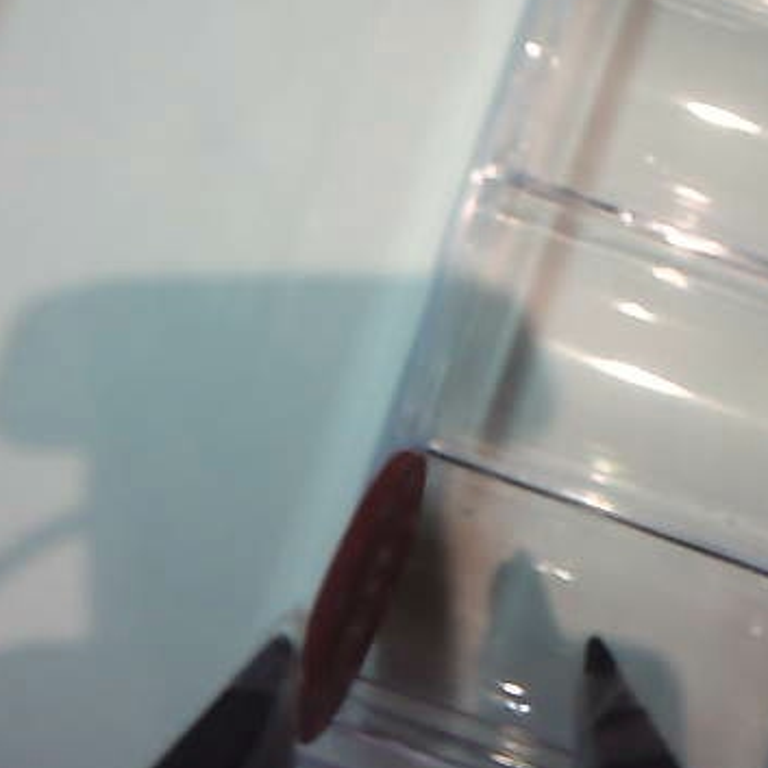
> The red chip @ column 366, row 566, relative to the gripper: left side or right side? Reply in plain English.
Relative to the end effector, the red chip @ column 366, row 566 falls on the left.
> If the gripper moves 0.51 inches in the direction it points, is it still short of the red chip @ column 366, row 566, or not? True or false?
True
